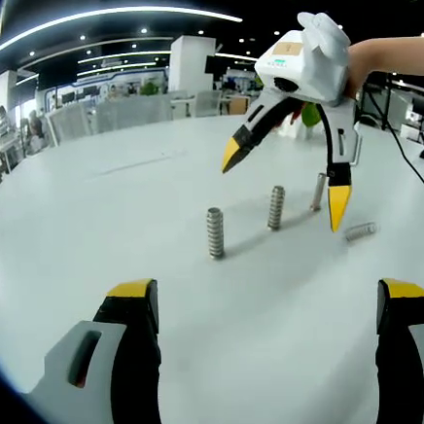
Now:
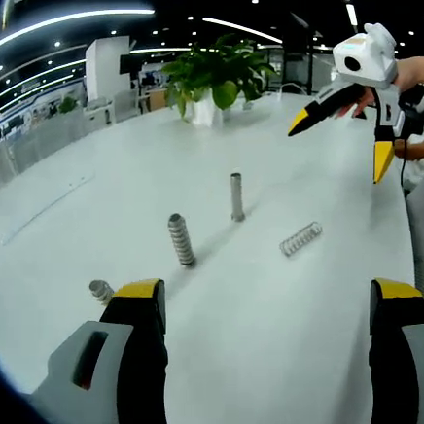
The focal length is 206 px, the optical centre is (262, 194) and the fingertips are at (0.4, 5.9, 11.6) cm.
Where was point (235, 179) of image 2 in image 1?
[322, 177]
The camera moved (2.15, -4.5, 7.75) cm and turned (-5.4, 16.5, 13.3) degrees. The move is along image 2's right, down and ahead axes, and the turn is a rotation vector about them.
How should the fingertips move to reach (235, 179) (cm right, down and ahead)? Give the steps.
In image 1: (322, 177)
Lens distortion: small
With the camera's turn undone = (322, 177) rotated by (5.4, -16.5, -13.3) degrees = (254, 152)
Disparity in y = 152 − 179 = -27 px
Pixels from centre = 152 − 194 = -42 px
Depth = (focal length × move down − pixels from centre × move ahead) ÷ disparity = (206 × (-4.5) − (-42) × 7.75) ÷ (-27) = (-927 − (-325.5)) ÷ (-27) = -601.5 ÷ (-27) = 22.3 cm
Right of the camera = (x − centre x) × depth ÷ focal length = (235 − 262) × 22.3 ÷ 206 = -2.9 cm
Down from the camera = (y − centre y) × depth ÷ focal length = (179 − 194) × 22.3 ÷ 206 = -1.6 cm
From the fingertips = (right, down, depth) − fingertips = (-2.9, -1.6, 22.3) − (0.4, 5.9, 11.6) = (-3.3, -7.5, 10.7) cm
Would the fingertips close on that exact spot? no
